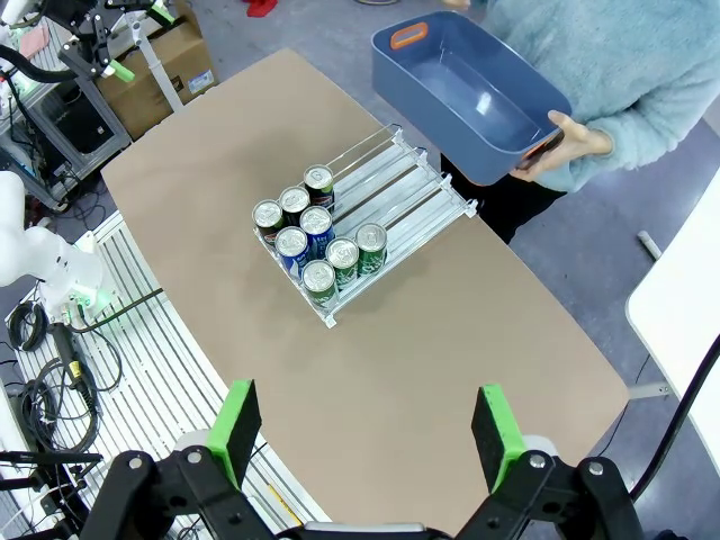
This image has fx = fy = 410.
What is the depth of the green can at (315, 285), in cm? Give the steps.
True span ≈ 4.8 cm
Edges: (304, 287), (335, 282)
Span in pixels = √((335 − 304)² + (287 − 282)²) = 31 px
Depth = focal length × true span ÷ span in pixels = 410 × 4.8 ÷ 31 = 63.5 cm
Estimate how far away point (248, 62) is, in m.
2.061
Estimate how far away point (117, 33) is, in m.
1.660
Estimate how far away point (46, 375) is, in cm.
80.7
